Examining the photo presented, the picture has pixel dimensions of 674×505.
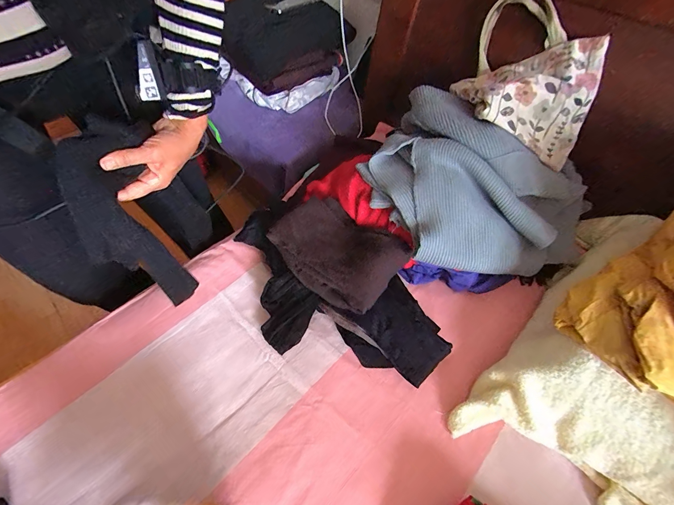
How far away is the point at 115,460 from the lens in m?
0.449

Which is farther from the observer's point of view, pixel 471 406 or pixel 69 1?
pixel 471 406

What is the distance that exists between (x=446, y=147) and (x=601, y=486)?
0.523m

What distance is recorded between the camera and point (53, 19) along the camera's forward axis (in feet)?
0.737

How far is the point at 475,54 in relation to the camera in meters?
0.620

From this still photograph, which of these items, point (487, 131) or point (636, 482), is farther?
point (487, 131)

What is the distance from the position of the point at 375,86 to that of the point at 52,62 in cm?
77.5

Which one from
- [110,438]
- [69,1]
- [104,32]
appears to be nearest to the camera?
[69,1]

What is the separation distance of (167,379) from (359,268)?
0.359 meters

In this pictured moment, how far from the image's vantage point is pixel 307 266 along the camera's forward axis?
534mm

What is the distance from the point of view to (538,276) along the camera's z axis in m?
0.552

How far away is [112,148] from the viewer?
39.3cm

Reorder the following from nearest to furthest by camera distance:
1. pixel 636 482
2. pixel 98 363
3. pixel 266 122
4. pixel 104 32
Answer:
1. pixel 104 32
2. pixel 636 482
3. pixel 98 363
4. pixel 266 122

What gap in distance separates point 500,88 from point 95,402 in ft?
2.683

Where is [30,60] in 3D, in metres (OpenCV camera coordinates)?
(-0.236, -0.148, 0.241)

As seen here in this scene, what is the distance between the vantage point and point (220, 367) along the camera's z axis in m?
0.514

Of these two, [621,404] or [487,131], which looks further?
[487,131]

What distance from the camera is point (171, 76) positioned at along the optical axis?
16.14 inches

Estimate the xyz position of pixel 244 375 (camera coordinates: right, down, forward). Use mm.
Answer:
(-148, 198, 504)

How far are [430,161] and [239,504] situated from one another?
0.564 metres

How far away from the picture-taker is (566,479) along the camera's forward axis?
0.426 metres

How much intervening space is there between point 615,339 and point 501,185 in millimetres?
255

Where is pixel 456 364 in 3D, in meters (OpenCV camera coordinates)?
(0.188, 0.177, 0.493)
